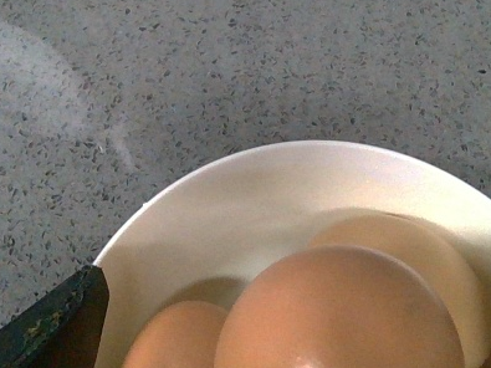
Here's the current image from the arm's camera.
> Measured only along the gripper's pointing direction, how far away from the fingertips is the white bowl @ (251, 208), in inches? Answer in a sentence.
The fingertips would come level with the white bowl @ (251, 208) after a forward move of 1.5 in.
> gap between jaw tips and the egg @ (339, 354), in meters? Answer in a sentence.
The straight-line distance between the gripper tips and the egg @ (339, 354) is 0.028 m.
